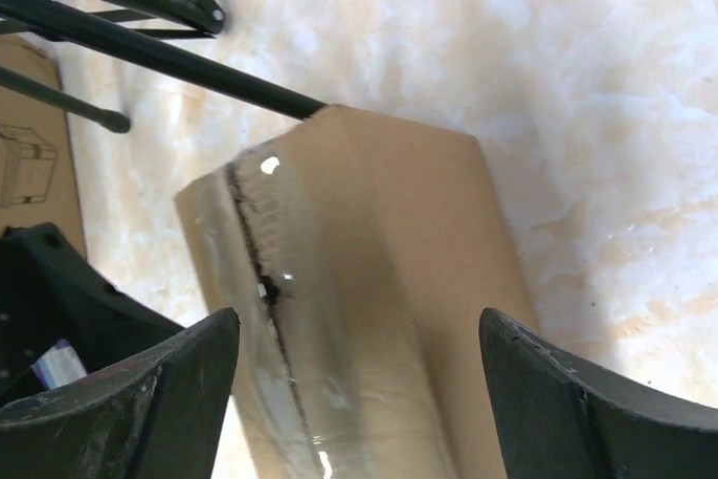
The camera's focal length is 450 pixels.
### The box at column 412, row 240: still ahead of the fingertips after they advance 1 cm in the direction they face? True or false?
True

